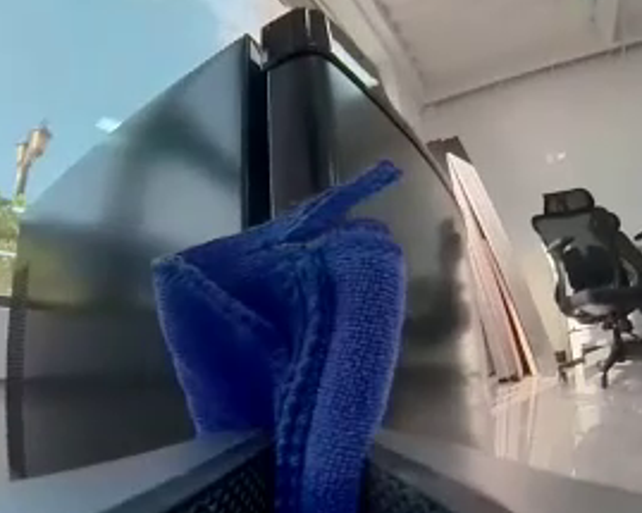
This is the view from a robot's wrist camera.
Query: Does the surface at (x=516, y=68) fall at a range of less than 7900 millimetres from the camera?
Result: Yes.
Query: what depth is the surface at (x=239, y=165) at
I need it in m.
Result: Approx. 0.146 metres.
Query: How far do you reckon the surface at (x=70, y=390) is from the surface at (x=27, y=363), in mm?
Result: Approx. 115 millimetres.
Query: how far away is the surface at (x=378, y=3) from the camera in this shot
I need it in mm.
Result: Approx. 2541 millimetres.
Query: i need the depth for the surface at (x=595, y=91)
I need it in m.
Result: Approx. 2.827 metres.
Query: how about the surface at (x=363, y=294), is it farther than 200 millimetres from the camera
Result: No.
